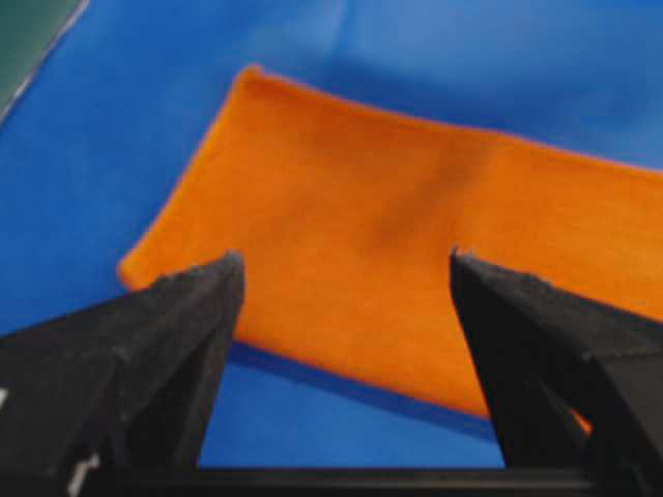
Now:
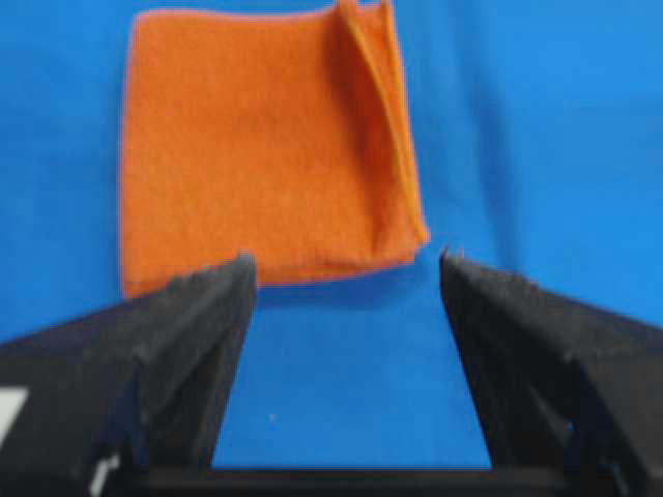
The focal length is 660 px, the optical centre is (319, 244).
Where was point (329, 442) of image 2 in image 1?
out of view
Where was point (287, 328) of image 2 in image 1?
out of view
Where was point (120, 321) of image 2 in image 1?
on the gripper
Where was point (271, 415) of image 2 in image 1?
out of view
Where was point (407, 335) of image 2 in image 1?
out of view
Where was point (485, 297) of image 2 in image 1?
on the gripper
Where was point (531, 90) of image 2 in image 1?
out of view
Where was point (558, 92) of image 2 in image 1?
out of view
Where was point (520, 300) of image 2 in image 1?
on the gripper
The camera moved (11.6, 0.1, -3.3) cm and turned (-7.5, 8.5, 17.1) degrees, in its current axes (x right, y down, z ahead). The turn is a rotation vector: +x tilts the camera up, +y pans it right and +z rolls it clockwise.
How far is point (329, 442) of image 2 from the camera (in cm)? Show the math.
In image 1: out of view, so can't triangulate
Depth ~ 28.2 cm
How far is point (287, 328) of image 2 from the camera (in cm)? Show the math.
In image 1: out of view, so can't triangulate
Depth ~ 30.0 cm
